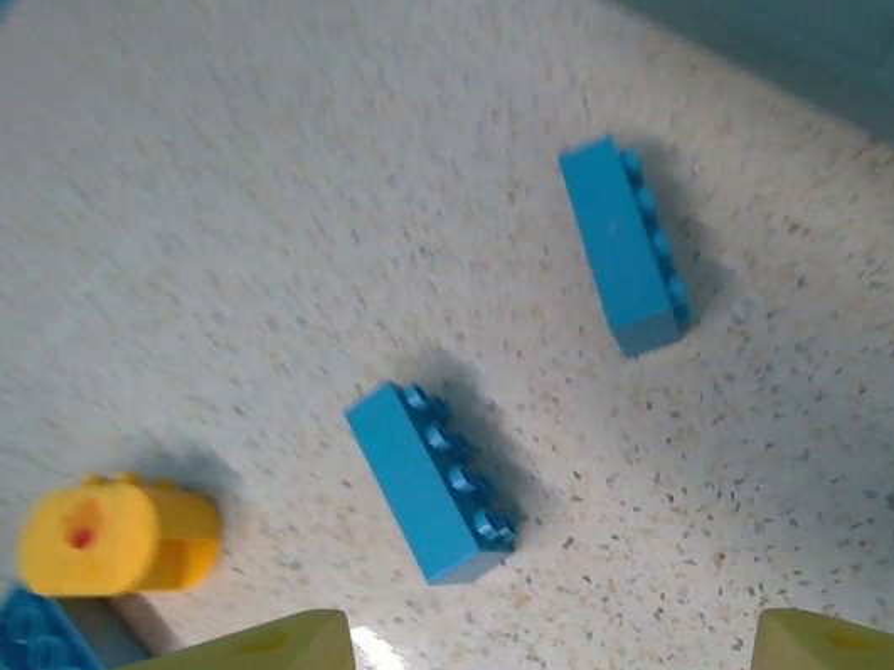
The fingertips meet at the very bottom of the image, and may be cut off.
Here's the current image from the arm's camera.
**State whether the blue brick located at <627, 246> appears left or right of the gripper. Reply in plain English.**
Right for the blue brick located at <627, 246>.

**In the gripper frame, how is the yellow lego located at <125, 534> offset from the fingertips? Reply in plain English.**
You'd move 14.6 cm left, 7.1 cm down and 11.3 cm forward.

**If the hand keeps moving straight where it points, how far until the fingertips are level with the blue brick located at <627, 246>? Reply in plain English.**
13.0 cm from the fingertips.

